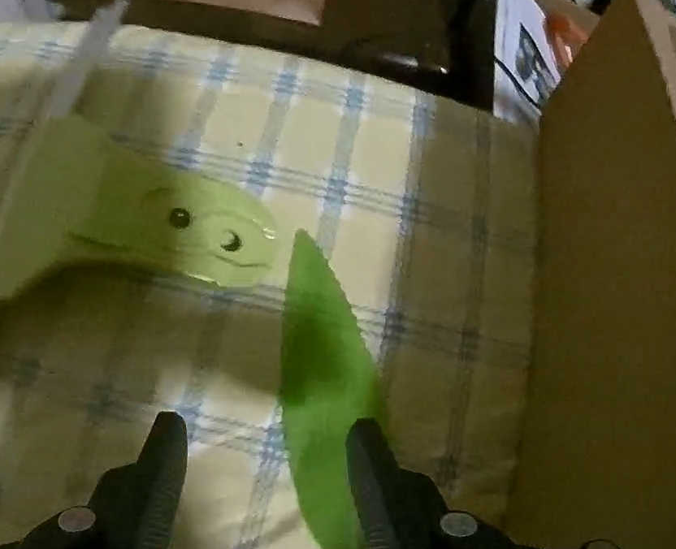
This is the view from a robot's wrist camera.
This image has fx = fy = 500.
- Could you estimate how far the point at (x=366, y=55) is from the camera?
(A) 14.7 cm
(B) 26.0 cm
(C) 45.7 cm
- C
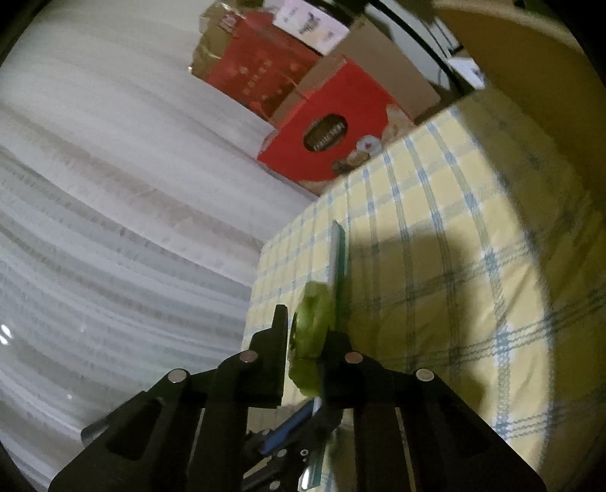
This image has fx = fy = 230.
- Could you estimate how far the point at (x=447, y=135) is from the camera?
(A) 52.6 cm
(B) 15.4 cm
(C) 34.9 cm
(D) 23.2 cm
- B
